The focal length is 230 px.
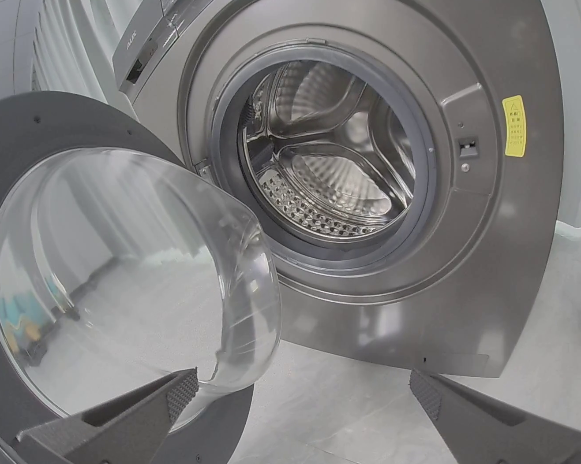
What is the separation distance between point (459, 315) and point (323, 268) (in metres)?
0.218

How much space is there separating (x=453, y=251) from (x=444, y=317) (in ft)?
0.406

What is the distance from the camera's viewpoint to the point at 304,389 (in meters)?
0.486

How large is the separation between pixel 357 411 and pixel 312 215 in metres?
0.474

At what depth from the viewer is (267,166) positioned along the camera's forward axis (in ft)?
2.067

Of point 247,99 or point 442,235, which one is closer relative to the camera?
point 442,235

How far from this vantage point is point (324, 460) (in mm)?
319

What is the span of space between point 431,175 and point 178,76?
35.3 centimetres

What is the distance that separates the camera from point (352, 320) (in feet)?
1.286

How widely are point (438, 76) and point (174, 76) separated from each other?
336 millimetres

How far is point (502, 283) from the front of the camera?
0.212 m

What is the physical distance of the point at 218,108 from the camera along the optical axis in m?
0.284

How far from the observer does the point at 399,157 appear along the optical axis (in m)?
0.466

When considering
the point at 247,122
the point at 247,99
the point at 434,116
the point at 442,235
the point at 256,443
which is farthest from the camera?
the point at 256,443

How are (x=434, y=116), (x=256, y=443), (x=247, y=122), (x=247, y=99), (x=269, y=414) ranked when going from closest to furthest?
1. (x=434, y=116)
2. (x=247, y=99)
3. (x=247, y=122)
4. (x=256, y=443)
5. (x=269, y=414)

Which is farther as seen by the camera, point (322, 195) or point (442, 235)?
point (322, 195)

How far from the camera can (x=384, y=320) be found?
1.148 ft

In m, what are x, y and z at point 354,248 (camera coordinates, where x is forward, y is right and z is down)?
(0.356, 0.100, 0.025)

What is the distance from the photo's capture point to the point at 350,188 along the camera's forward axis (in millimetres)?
567

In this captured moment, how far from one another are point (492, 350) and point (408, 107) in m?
0.383

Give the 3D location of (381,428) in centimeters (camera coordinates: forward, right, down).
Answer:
(33.7, 18.0, 38.4)

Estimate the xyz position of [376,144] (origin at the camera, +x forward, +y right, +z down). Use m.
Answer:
(0.478, 0.187, -0.197)

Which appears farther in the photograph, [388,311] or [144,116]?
[144,116]
